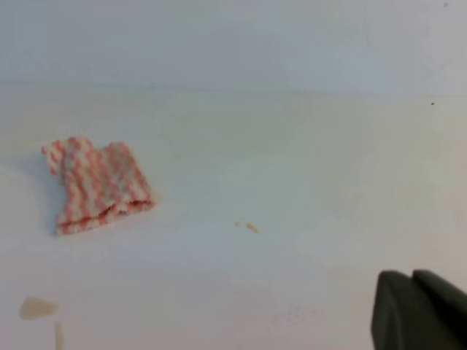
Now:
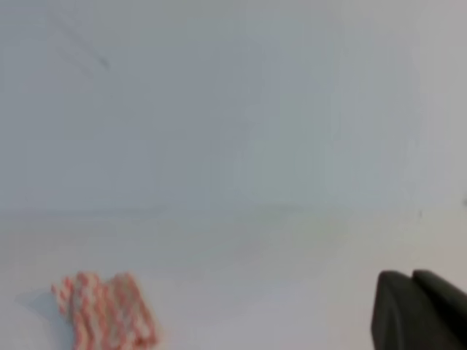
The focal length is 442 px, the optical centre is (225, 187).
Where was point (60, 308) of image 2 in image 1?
[52, 168]
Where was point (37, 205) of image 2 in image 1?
[25, 68]
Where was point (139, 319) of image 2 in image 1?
[135, 183]
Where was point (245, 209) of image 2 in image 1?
[247, 87]
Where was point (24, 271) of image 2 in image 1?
[13, 133]
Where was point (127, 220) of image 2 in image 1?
[121, 91]
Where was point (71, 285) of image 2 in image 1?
[63, 148]
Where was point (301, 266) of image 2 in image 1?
[302, 145]
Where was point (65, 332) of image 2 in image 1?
[57, 192]
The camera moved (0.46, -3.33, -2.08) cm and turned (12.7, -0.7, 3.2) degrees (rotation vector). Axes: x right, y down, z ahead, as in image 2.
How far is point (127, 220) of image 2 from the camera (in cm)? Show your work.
Match in image 1: (121, 91)
Lens distortion: small
Corrected for the turn = (121, 91) rotated by (-12.7, 0.7, -3.2) degrees = (126, 196)
Disparity in y = 196 - 220 = -24 px
Pixels from centre = 196 - 187 = 9 px
Depth = (focal length · move down - pixels from centre · move ahead) / disparity = (442 · (-3.33) - 9 · (-2.08)) / (-24) = (-1471.86 - (-18.72)) / (-24) = -1453.14 / (-24) = 60.5 cm
